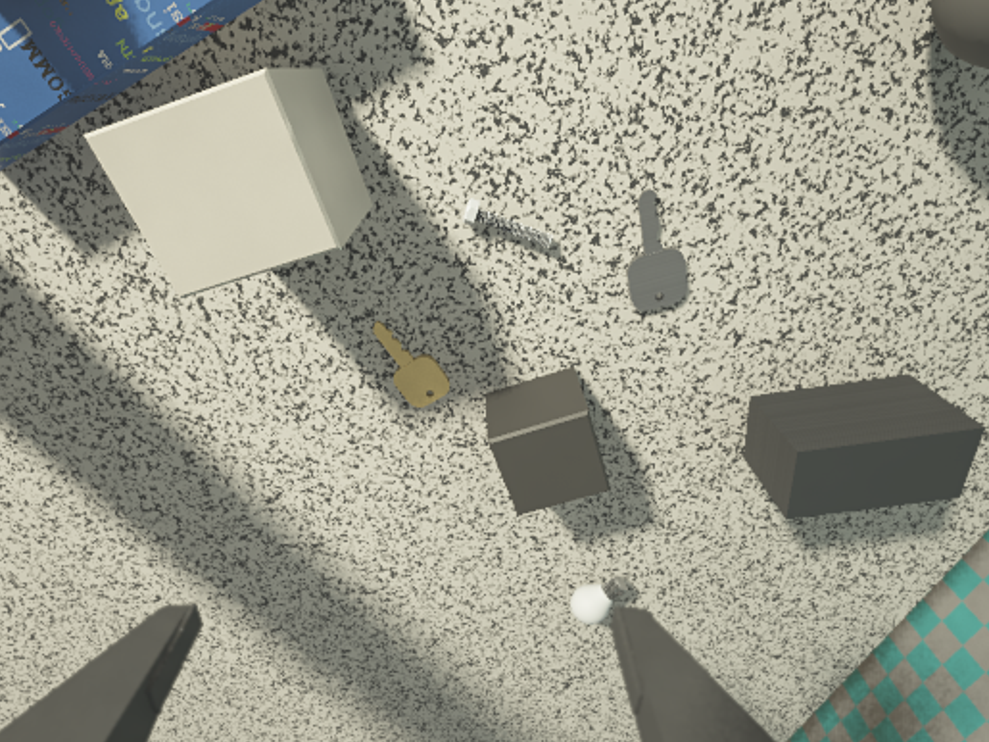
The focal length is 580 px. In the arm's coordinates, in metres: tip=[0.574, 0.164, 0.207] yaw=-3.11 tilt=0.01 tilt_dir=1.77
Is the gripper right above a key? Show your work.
Key: at (413, 371)
Spot straight below the gripper: (449, 258)
Gap right in the picture ≈ -0.018 m
Gap up in the picture ≈ -0.056 m
Picture right, in the arm's axes = (cos(yaw), sin(yaw)) = (cos(-3.11), sin(-3.11)) = (-1.000, -0.032)
Picture up, in the arm's axes = (-sin(yaw), cos(yaw)) = (0.032, -1.000)
Move = gap right * picture right + gap up * picture up = -0.018 * (-1.000, -0.032) + (-0.056) * (0.032, -1.000) = (0.016, 0.057) m
Target = tip + move = (0.574, 0.164) + (0.016, 0.057) = (0.590, 0.221) m
Distance to move = sqrt(0.016^2 + 0.057^2) = 0.059 m
Lined up (within 0.02 m)? 0.059 >= 0.02, so no
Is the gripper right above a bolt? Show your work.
Bolt: at (504, 223)
Spot straight below the gripper: (449, 258)
Gap right in the picture ≈ 0.025 m
Gap up in the picture ≈ 0.017 m
Picture right, in the arm's axes = (cos(yaw), sin(yaw)) = (cos(-3.11), sin(-3.11)) = (-1.000, -0.032)
Picture up, in the arm's axes = (-sin(yaw), cos(yaw)) = (0.032, -1.000)
Move = gap right * picture right + gap up * picture up = 0.025 * (-1.000, -0.032) + 0.017 * (0.032, -1.000) = (-0.024, -0.018) m
Target = tip + move = (0.574, 0.164) + (-0.024, -0.018) = (0.550, 0.146) m
Distance to move = sqrt((-0.024)^2 + (-0.018)^2) = 0.030 m
Lined up (within 0.02 m)? 0.030 >= 0.02, so no
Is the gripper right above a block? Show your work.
Block: at (237, 177)
Spot straight below the gripper: (449, 258)
Gap right in the picture ≈ -0.064 m
Gap up in the picture ≈ 0.044 m
Picture right, in the arm's axes = (cos(yaw), sin(yaw)) = (cos(-3.11), sin(-3.11)) = (-1.000, -0.032)
Picture up, in the arm's axes = (-sin(yaw), cos(yaw)) = (0.032, -1.000)
Move = gap right * picture right + gap up * picture up = -0.064 * (-1.000, -0.032) + 0.044 * (0.032, -1.000) = (0.065, -0.042) m
Target = tip + move = (0.574, 0.164) + (0.065, -0.042) = (0.639, 0.122) m
Distance to move = sqrt(0.065^2 + (-0.042)^2) = 0.077 m
Lined up (within 0.02 m)? 0.077 >= 0.02, so no
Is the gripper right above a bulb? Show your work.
Bulb: at (596, 600)
Spot straight below the gripper: (449, 258)
Gap right in the picture ≈ 0.094 m
Gap up in the picture ≈ -0.207 m
Picture right, in the arm's axes = (cos(yaw), sin(yaw)) = (cos(-3.11), sin(-3.11)) = (-1.000, -0.032)
Picture up, in the arm's axes = (-sin(yaw), cos(yaw)) = (0.032, -1.000)
Move = gap right * picture right + gap up * picture up = 0.094 * (-1.000, -0.032) + (-0.207) * (0.032, -1.000) = (-0.101, 0.204) m
Target = tip + move = (0.574, 0.164) + (-0.101, 0.204) = (0.473, 0.368) m
Distance to move = sqrt((-0.101)^2 + 0.204^2) = 0.228 m
Lined up (within 0.02 m)? 0.228 >= 0.02, so no
